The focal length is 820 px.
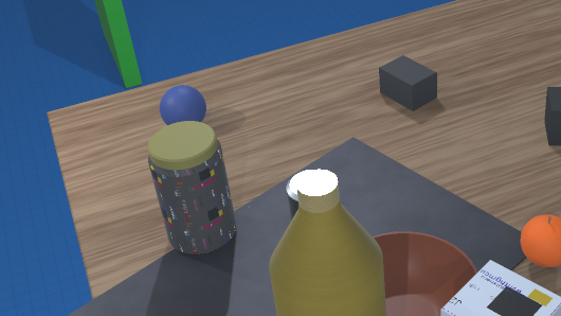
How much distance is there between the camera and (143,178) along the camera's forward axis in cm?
113.6

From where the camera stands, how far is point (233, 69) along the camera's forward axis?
133.8 cm

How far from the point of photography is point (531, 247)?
2.919 feet

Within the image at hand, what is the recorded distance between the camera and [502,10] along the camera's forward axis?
55.08 inches

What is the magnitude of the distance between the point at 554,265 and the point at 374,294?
0.358m

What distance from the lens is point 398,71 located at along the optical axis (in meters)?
1.193

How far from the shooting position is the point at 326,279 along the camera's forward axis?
1.964 feet

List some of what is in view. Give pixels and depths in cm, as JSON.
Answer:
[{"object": "box", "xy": [408, 83], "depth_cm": 116.6}, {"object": "ball", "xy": [182, 105], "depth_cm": 116.9}, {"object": "bottle", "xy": [329, 294], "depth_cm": 60.0}, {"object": "jar", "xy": [192, 187], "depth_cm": 93.2}]

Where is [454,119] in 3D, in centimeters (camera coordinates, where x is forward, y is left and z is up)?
(116.0, -24.9, 5.5)

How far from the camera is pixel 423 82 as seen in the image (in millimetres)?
1172

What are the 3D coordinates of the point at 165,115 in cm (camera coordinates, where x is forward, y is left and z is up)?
(117.9, 16.2, 6.1)

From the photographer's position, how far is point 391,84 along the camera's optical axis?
1201 millimetres
